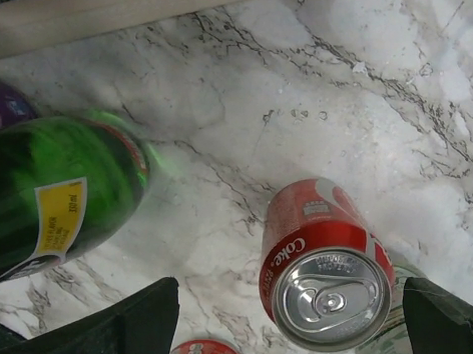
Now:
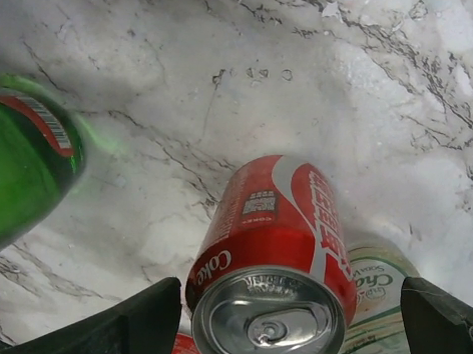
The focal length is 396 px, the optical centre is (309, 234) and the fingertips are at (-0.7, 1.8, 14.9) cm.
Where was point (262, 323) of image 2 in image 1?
[326, 295]
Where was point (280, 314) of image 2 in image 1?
[340, 288]
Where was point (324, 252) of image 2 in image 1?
[373, 241]
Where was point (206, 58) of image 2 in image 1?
[259, 101]
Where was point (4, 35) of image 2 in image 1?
[98, 80]
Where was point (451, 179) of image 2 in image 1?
[452, 202]
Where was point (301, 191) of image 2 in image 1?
[342, 202]
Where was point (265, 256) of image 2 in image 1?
[332, 240]
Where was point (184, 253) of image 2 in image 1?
[224, 265]
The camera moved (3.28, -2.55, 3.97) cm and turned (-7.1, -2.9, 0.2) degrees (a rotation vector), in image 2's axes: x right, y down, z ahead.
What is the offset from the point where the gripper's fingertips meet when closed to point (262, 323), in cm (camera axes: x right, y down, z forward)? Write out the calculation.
In image 1: (326, 295)
Lens distortion: small
With the camera's turn undone = (326, 295) rotated by (7.1, 2.9, -0.2) degrees = (346, 245)
Parallax in x = 346 − 262 = 84 px
Pixels from centre = 346 − 309 = 37 px
Depth = (focal length × move right − pixels from centre × move ahead) ÷ parallax = (396 × 3.28 − 37 × 3.97) ÷ 84 = (1298.88 − 146.89) ÷ 84 = 1151.99 ÷ 84 = 13.7 cm
Right of the camera = (x − centre x) × depth ÷ focal length = (262 − 309) × 13.7 ÷ 396 = -1.6 cm
Down from the camera = (y − centre y) × depth ÷ focal length = (323 − 234) × 13.7 ÷ 396 = 3.1 cm
Offset = (right, down, depth) − fingertips = (-1.6, 3.1, 13.7) − (-0.7, 1.8, 14.9) = (-0.9, 1.3, -1.2) cm
Between the fingers? yes
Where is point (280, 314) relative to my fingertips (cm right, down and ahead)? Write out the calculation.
In image 1: (340, 288)
Lens distortion: small
With the camera's turn undone = (340, 288) rotated by (7.1, 2.9, -0.2) degrees = (360, 239)
Parallax in x = 360 − 280 = 80 px
Pixels from centre = 360 − 309 = 51 px
Depth = (focal length × move right − pixels from centre × move ahead) ÷ parallax = (396 × 3.28 − 51 × 3.97) ÷ 80 = (1298.88 − 202.47) ÷ 80 = 1096.41 ÷ 80 = 13.7 cm
Right of the camera = (x − centre x) × depth ÷ focal length = (280 − 309) × 13.7 ÷ 396 = -1.0 cm
Down from the camera = (y − centre y) × depth ÷ focal length = (314 − 234) × 13.7 ÷ 396 = 2.8 cm
Offset = (right, down, depth) − fingertips = (-1.0, 2.8, 13.7) − (-0.7, 1.8, 14.9) = (-0.3, 1.0, -1.2) cm
Between the fingers? yes
